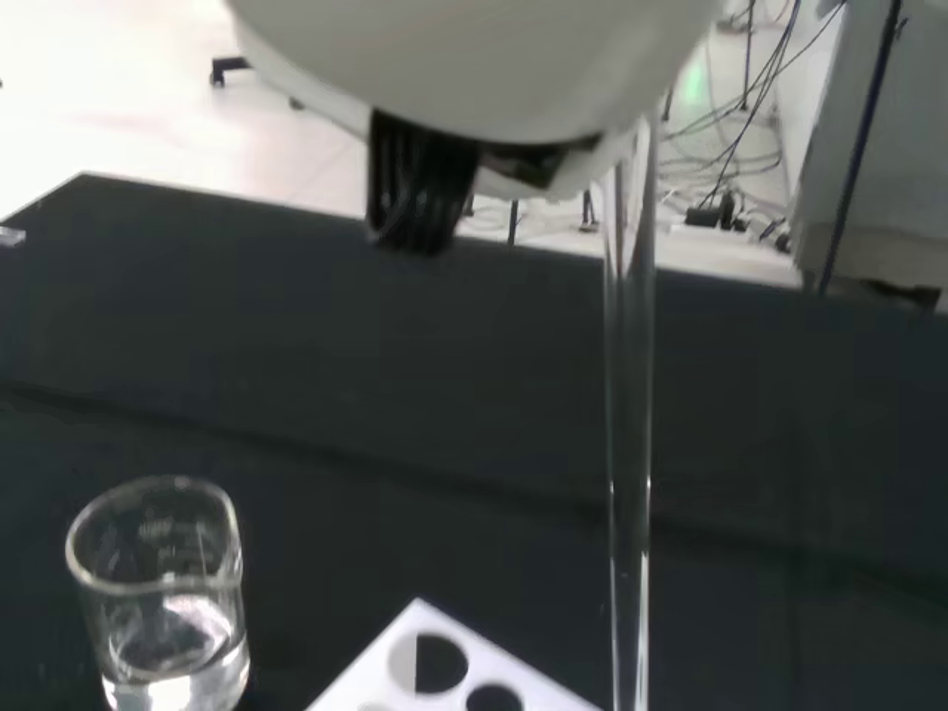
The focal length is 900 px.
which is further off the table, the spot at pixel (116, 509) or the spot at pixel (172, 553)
the spot at pixel (116, 509)
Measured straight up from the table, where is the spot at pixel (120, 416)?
around 0.0 cm
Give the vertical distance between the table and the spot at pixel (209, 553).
around 6.1 cm
